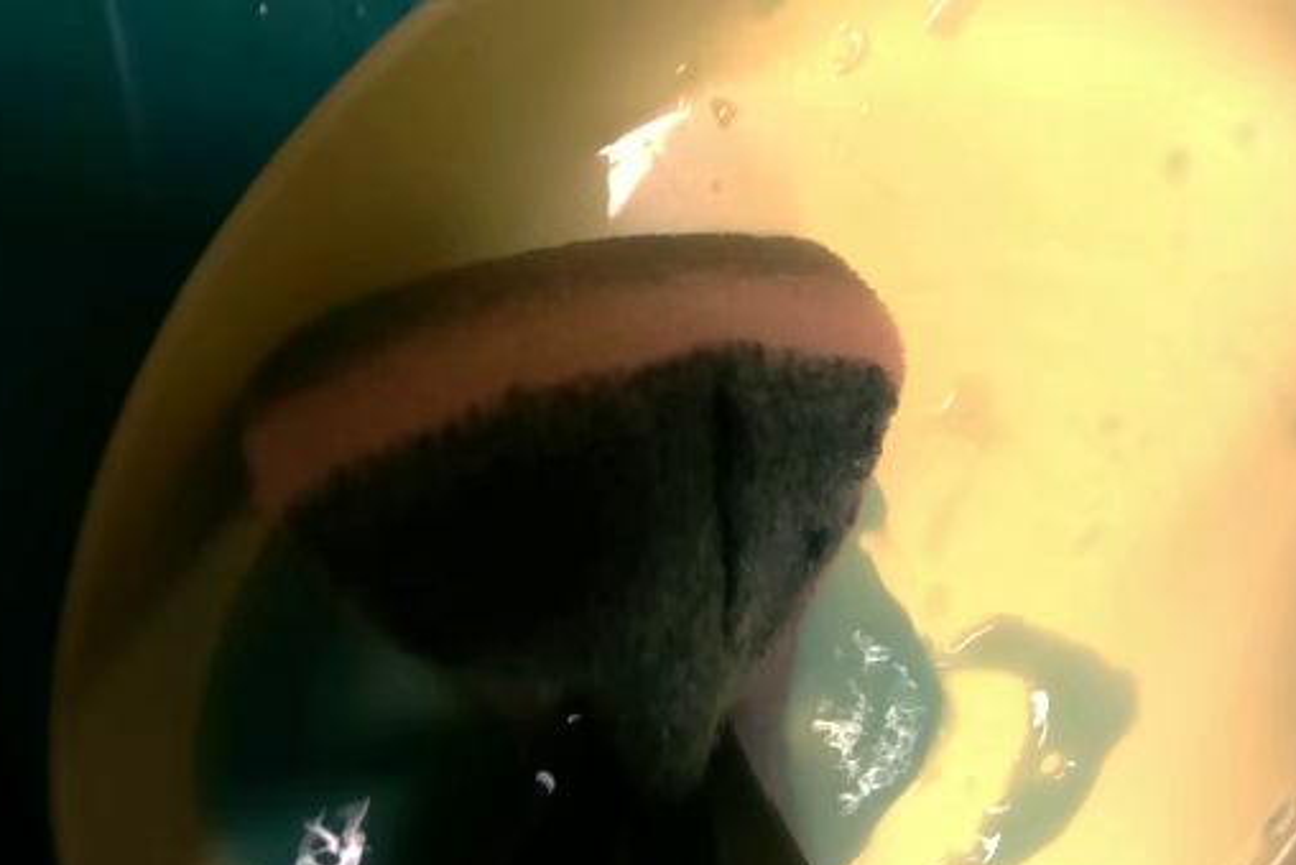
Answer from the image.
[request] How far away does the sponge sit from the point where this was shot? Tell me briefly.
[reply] Maybe 7 cm.
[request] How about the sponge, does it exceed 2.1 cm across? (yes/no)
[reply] Yes
